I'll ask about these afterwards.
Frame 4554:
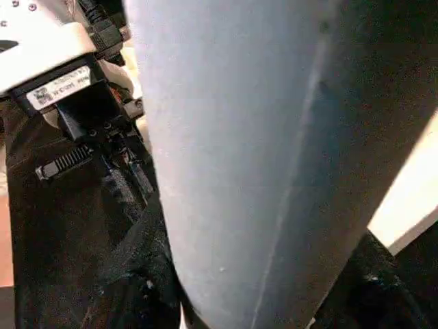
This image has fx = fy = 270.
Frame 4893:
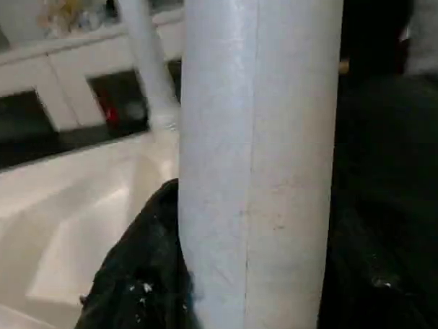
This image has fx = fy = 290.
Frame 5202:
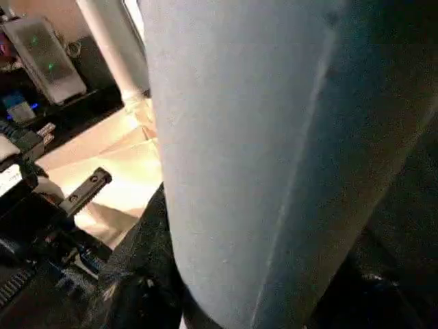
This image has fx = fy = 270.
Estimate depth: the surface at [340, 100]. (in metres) 0.040m
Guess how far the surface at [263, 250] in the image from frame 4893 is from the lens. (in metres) 0.067m
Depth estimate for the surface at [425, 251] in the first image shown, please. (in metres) 0.205m
